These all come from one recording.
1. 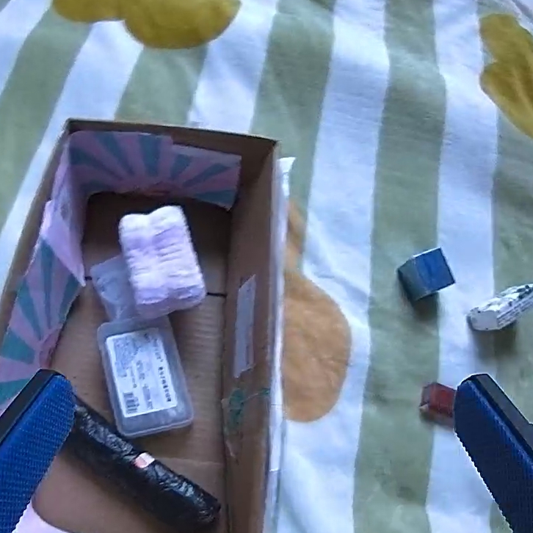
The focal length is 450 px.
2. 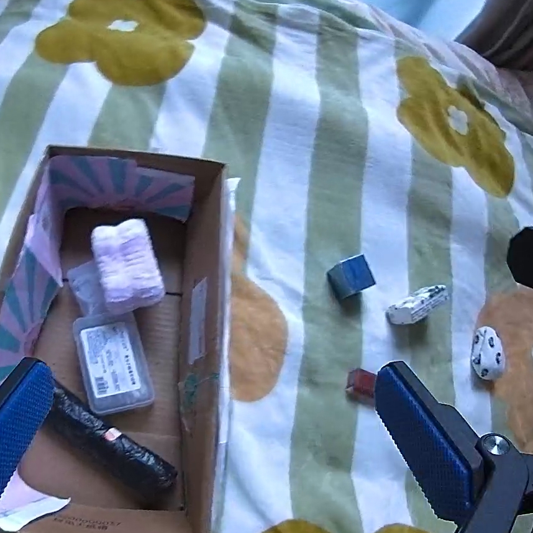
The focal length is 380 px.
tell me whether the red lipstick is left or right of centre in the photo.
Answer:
right
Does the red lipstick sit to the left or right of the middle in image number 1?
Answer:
right
